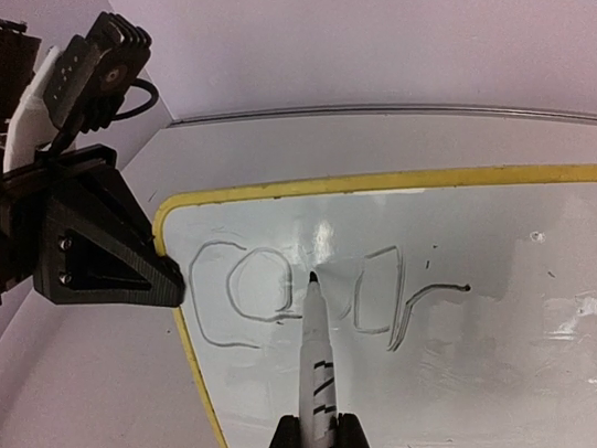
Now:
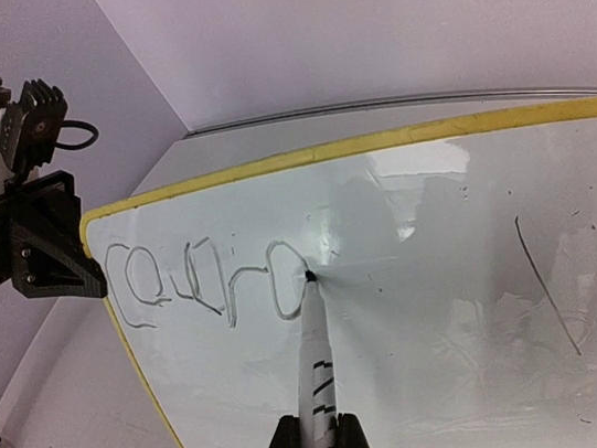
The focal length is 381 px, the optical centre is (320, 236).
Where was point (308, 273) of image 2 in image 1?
moved
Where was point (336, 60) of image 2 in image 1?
[353, 59]
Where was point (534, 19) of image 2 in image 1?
[560, 45]
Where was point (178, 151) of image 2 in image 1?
[165, 140]
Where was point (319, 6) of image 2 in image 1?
[347, 2]
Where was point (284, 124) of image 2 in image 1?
[291, 120]
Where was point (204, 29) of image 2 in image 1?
[212, 11]
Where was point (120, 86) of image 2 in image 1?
hidden
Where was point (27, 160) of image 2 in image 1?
moved
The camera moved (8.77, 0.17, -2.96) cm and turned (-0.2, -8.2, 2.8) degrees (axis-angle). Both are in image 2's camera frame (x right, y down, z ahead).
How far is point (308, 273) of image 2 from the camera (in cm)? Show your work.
Match in image 1: it moved, so can't triangulate
Depth ≈ 14.3 cm
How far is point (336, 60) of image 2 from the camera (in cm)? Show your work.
Match in image 1: (353, 59)
Lens distortion: too large to triangulate
Depth ≈ 54.6 cm
